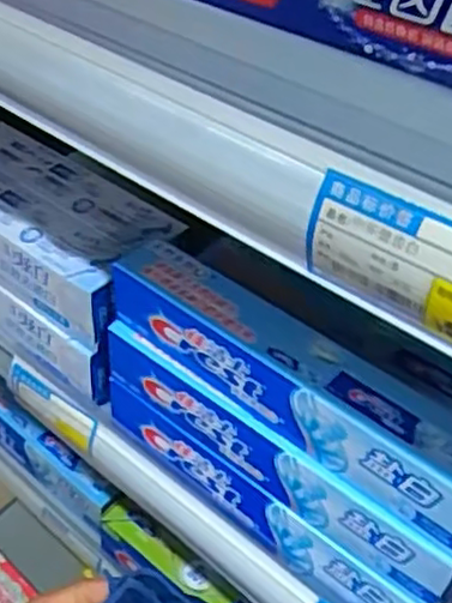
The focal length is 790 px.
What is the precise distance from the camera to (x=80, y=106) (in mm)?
281

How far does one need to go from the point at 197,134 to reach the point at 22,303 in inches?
9.71

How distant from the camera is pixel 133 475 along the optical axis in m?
0.463

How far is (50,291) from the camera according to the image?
17.11 inches

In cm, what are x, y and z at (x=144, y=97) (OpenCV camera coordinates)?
(-2.8, -6.8, 26.6)

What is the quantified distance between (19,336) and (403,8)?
32.2 cm

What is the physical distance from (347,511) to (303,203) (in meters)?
0.172

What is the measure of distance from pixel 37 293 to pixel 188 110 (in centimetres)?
22.1

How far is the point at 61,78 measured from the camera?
0.283 m

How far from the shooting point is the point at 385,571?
0.359 meters

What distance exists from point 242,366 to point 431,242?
155 millimetres

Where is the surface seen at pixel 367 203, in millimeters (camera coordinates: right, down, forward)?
(38, -27, 225)

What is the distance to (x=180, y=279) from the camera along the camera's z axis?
383mm

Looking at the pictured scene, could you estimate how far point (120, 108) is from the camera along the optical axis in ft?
0.888

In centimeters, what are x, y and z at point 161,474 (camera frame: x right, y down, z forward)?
(-3.7, 9.9, 44.6)

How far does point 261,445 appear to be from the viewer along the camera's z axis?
1.226ft

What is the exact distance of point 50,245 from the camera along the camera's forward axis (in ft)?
1.421

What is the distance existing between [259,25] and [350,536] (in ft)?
0.730
